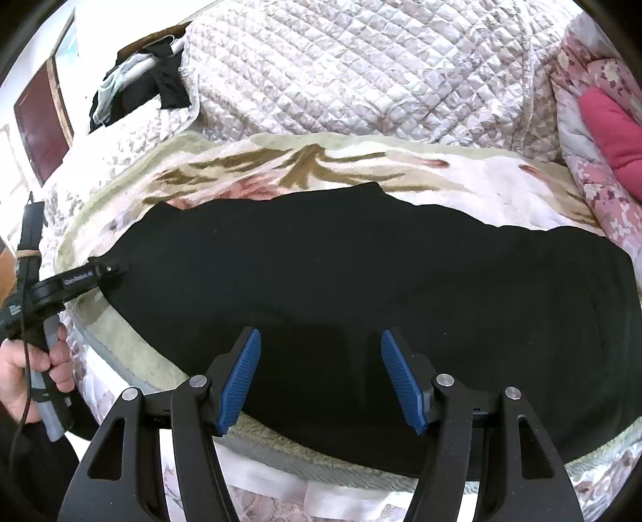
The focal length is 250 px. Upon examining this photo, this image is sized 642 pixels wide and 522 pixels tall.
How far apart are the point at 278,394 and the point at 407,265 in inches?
4.64

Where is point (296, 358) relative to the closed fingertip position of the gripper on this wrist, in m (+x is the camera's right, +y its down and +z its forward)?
(-0.014, 0.014, 0.005)

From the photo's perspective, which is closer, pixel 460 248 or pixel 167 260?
pixel 460 248

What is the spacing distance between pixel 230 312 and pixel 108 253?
246 millimetres

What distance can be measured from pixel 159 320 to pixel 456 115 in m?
0.537

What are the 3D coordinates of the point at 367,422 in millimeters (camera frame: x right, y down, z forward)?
(24, 75, 103)

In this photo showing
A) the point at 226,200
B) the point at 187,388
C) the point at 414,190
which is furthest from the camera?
the point at 226,200

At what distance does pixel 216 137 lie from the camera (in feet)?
1.789

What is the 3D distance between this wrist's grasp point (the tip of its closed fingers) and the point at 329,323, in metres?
0.017

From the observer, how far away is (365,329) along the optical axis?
0.139m

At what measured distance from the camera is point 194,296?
175mm

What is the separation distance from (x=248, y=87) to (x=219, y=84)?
84 mm

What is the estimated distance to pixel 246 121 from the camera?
0.481m

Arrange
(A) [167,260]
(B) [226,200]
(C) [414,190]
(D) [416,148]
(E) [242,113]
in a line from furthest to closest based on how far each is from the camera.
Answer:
1. (E) [242,113]
2. (D) [416,148]
3. (B) [226,200]
4. (C) [414,190]
5. (A) [167,260]

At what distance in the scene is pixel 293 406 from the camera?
0.378ft

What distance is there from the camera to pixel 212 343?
147 millimetres

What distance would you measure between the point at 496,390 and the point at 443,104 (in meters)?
0.460

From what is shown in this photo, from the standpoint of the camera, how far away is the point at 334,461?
3.86 inches

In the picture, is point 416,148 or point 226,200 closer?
point 226,200

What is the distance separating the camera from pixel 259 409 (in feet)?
0.385

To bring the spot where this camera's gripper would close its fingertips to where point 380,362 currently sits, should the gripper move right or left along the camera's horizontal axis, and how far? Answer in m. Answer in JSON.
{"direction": "right", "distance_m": 0.032}

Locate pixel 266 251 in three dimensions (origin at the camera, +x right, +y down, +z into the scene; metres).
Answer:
(-0.043, -0.015, 0.199)

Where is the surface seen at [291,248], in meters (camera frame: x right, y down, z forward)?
(-0.023, -0.017, 0.198)

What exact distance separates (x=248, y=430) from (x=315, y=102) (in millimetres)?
525

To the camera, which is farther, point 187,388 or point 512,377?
point 512,377

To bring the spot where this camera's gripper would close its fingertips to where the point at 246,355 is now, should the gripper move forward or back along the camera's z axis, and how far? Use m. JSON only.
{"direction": "back", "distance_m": 0.036}

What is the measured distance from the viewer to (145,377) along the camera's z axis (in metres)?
0.137
